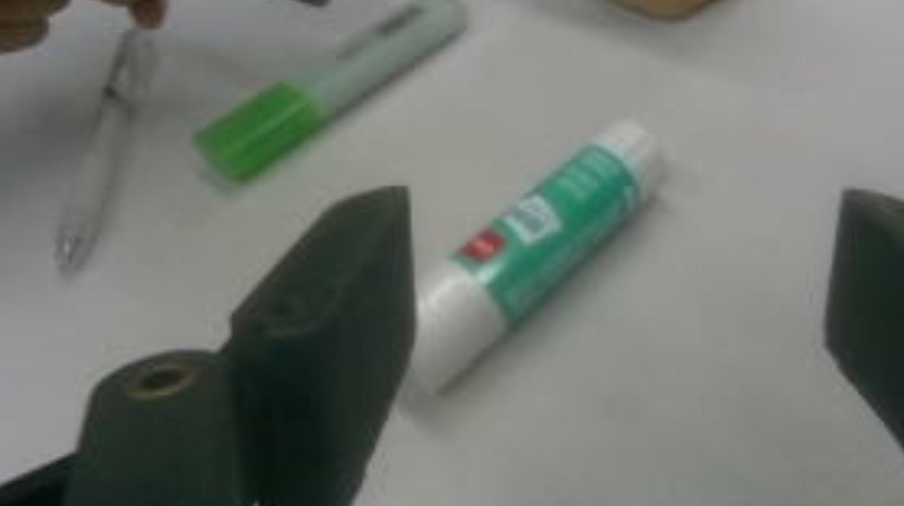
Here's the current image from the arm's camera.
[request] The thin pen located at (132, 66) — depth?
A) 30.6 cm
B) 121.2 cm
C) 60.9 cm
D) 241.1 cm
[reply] A) 30.6 cm
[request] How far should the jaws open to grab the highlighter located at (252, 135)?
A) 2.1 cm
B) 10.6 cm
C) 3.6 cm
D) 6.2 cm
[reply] A) 2.1 cm
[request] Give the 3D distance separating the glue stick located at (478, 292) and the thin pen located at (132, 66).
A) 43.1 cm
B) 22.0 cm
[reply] B) 22.0 cm
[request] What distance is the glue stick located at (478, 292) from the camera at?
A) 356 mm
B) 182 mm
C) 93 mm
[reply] B) 182 mm
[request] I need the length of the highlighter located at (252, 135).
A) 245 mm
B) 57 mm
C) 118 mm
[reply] C) 118 mm
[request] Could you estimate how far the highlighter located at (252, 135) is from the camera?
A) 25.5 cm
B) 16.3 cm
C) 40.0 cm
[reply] A) 25.5 cm
